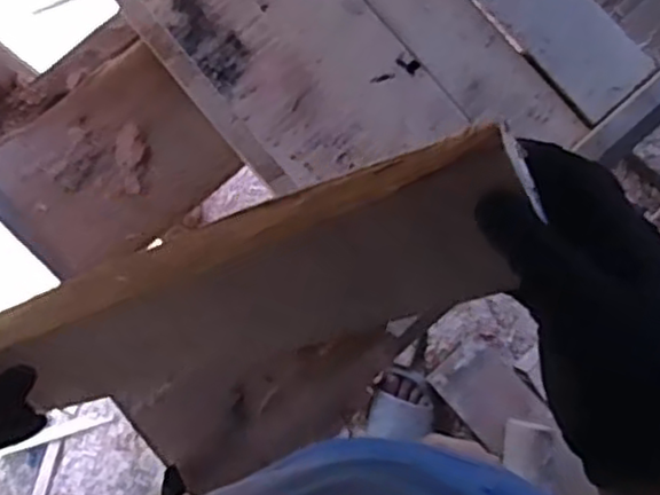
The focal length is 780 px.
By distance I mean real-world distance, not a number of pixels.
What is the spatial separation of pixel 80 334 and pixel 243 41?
0.39 m

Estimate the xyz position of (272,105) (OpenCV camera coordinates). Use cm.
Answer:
(-5.6, -14.3, 78.3)

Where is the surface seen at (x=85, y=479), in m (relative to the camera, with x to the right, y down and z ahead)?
(-0.467, 0.447, 1.626)

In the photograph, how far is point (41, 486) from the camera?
1618 mm

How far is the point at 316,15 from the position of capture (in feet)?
2.61

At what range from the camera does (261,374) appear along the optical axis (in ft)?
2.45

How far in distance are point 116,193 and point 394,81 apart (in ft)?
0.97

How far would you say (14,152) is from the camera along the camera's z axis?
0.81m

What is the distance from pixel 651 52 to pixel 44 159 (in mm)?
636

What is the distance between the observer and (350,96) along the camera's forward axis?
77.5cm

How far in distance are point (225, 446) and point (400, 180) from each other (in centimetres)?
44.4

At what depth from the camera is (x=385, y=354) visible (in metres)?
0.75

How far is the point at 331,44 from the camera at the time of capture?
78.7cm

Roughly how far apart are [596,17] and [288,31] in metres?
0.32

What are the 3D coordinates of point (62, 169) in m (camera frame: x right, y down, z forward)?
(-0.261, -0.080, 0.806)

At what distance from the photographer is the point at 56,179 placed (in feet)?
2.63

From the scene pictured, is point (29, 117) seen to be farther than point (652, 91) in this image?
Yes

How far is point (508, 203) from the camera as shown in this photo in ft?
1.18

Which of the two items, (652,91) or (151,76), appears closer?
(652,91)

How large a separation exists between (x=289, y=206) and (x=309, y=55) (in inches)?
15.74
